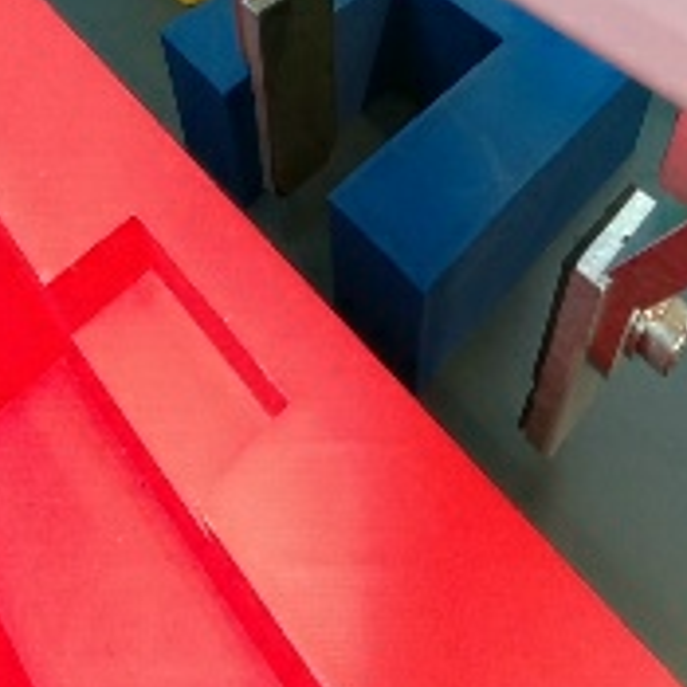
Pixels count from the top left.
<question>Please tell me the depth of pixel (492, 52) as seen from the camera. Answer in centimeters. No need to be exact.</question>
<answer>17</answer>
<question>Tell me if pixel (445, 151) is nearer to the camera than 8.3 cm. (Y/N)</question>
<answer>N</answer>
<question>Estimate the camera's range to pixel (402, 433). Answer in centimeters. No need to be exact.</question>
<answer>9</answer>
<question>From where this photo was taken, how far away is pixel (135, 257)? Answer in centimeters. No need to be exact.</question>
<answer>11</answer>
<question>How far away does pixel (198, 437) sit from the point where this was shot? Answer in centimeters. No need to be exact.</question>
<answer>10</answer>
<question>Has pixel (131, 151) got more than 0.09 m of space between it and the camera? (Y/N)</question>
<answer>Y</answer>
